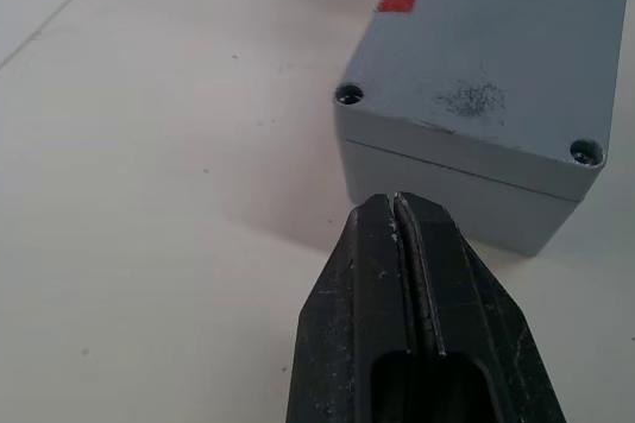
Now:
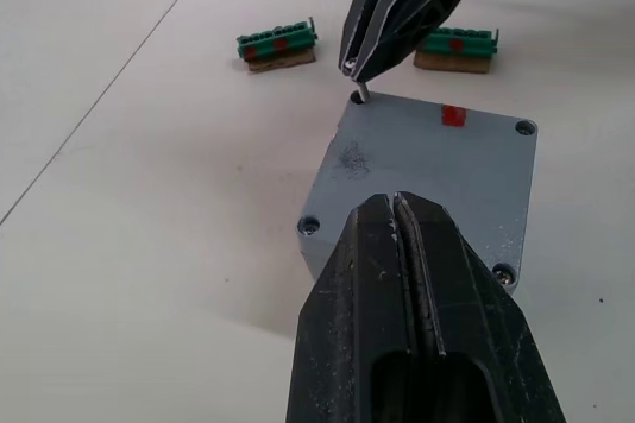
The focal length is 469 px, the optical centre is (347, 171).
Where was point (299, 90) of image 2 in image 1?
out of view
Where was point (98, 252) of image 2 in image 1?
[71, 132]
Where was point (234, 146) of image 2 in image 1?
[234, 32]
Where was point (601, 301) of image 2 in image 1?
out of view
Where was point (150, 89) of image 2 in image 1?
out of view
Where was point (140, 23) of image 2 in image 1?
out of view
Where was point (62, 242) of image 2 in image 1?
[33, 120]
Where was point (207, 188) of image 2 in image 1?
[199, 72]
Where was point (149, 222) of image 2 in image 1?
[131, 104]
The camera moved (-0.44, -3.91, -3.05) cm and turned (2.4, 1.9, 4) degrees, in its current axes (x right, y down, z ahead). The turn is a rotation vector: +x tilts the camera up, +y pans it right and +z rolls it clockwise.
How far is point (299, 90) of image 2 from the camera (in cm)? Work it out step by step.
Same point in image 1: out of view, so can't triangulate
Estimated depth ≈ 27.3 cm
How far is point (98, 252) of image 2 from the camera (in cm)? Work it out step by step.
Same point in image 1: (71, 132)
Lens distortion: small
Corrected for the turn = (71, 132) rotated by (-2.4, -1.9, -4) degrees = (49, 171)
Disparity in y = 171 - 252 = -81 px
Pixels from centre = 171 - 171 = 0 px
Depth = (focal length * move down - pixels from centre * move ahead) / disparity = (469 * (-3.91) - 0 * (-3.05)) / (-81) = (-1833.79 - 0) / (-81) = -1833.79 / (-81) = 22.6 cm
